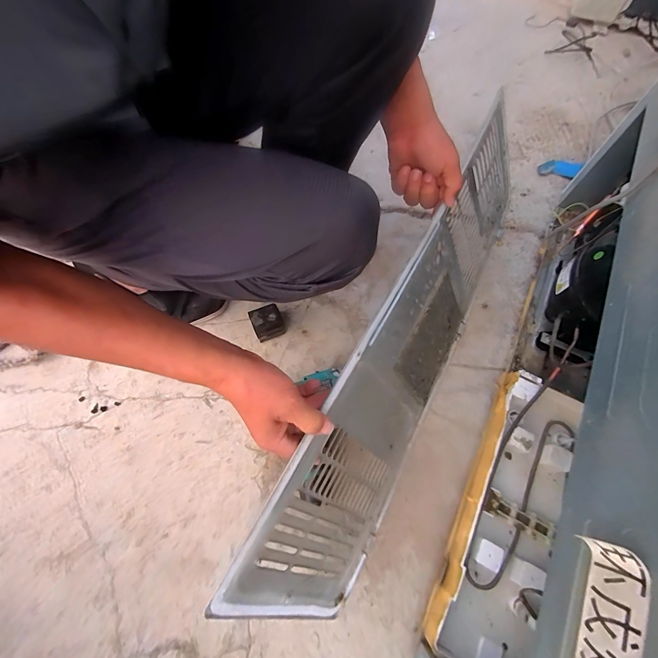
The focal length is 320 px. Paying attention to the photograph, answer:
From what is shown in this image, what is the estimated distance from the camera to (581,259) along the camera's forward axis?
0.52 m

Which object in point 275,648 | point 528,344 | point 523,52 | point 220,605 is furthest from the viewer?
point 523,52

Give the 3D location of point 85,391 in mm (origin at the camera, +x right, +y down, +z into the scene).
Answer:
(-437, 113, 581)

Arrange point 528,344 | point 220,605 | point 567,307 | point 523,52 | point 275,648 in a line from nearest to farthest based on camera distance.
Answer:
1. point 220,605
2. point 275,648
3. point 567,307
4. point 528,344
5. point 523,52

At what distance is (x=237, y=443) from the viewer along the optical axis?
539mm

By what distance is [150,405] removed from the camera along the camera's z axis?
1.868 feet

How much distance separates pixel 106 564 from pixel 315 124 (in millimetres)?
661

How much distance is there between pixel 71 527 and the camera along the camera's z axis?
498mm

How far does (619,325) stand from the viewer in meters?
0.32

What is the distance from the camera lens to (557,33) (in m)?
1.03

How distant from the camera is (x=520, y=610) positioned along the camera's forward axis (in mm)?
415

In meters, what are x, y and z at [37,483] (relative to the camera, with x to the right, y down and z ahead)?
(-0.472, 0.251, 0.525)

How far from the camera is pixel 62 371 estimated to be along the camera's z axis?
0.60m

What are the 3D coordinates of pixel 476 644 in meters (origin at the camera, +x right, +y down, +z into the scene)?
(0.190, 0.407, 0.416)

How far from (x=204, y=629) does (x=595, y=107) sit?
4.748 feet

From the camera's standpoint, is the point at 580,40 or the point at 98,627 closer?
the point at 98,627

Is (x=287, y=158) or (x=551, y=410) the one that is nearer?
(x=287, y=158)

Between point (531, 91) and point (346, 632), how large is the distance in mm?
1316

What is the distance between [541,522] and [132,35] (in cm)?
69.6

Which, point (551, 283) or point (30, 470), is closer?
point (30, 470)

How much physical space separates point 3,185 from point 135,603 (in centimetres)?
54.7

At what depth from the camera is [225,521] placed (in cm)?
50.0

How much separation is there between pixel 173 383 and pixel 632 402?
24.39 inches
